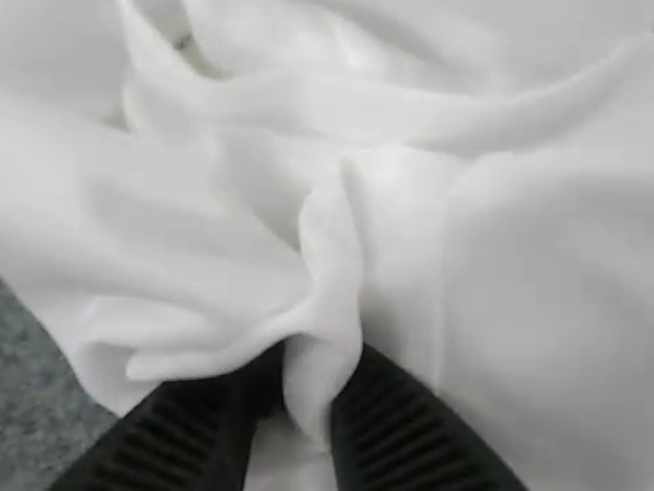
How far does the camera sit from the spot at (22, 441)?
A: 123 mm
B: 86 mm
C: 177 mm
A: 123 mm
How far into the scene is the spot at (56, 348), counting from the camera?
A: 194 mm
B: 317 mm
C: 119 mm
C: 119 mm
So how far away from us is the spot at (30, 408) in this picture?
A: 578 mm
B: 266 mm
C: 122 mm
C: 122 mm
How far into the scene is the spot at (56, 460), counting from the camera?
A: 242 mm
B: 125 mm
B: 125 mm
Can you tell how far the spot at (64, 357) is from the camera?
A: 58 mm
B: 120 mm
B: 120 mm
